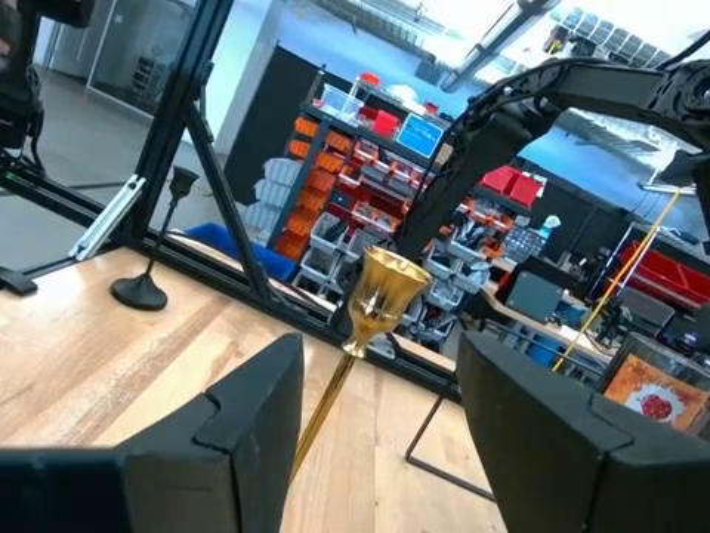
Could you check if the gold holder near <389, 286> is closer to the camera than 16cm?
Nope.
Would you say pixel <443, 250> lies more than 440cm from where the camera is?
Nope.
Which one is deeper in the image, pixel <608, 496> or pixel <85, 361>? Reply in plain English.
The farther one is pixel <85, 361>.
